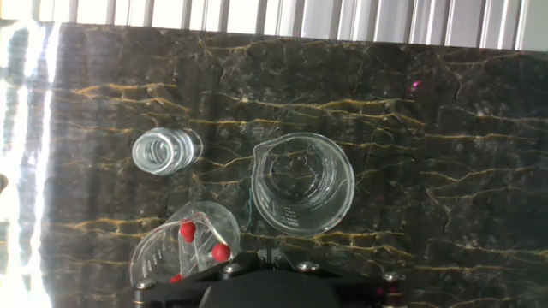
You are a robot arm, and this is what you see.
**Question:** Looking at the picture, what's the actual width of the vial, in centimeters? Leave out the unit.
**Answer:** 4.3

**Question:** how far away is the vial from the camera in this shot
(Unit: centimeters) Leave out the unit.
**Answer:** 34.7

